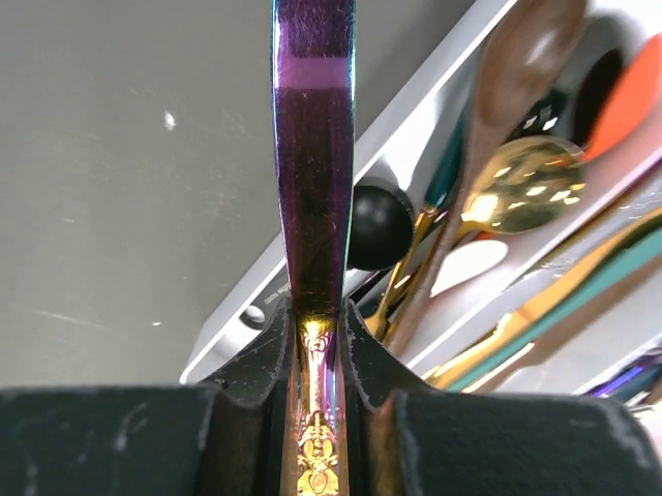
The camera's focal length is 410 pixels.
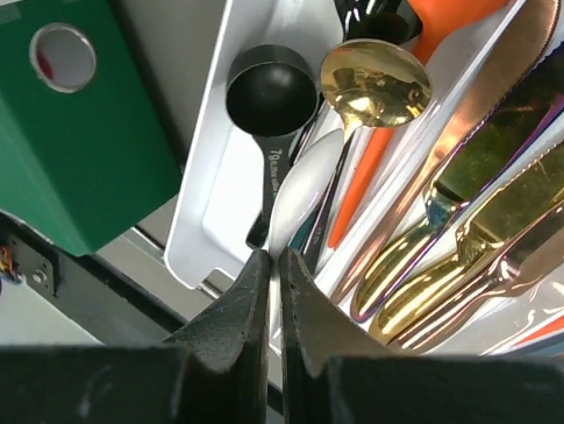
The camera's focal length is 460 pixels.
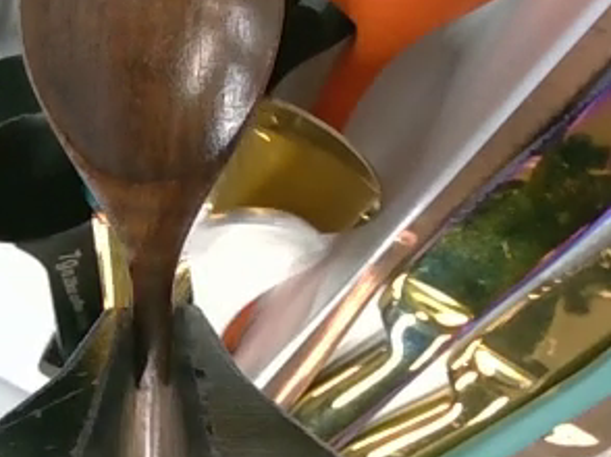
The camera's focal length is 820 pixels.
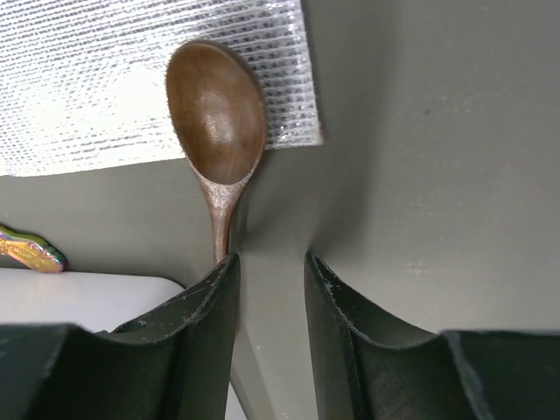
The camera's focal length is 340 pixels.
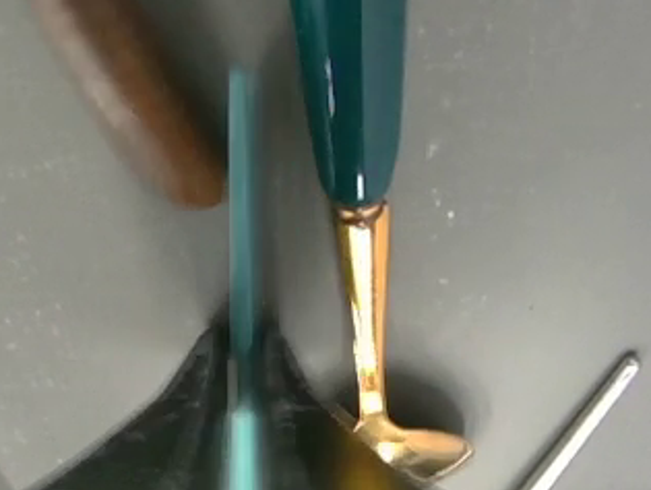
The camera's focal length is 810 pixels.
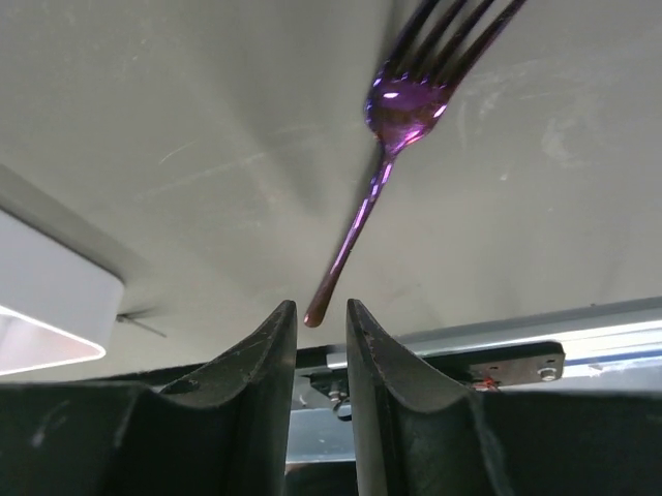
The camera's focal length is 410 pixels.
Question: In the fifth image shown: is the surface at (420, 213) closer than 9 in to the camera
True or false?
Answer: True

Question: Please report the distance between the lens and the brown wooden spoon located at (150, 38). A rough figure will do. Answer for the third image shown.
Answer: Around 4 in.

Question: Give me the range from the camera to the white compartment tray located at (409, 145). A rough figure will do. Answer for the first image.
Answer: The white compartment tray located at (409, 145) sits about 7 in away.

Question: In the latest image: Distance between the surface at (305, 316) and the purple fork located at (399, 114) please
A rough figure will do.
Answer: About 6 in, straight-line.

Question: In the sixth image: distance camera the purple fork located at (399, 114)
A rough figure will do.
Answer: I'd say 5 in.

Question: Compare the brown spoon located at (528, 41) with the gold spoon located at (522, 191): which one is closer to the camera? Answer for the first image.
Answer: The brown spoon is closer.

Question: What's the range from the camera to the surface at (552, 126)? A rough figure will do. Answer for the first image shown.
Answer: That's 6 in.

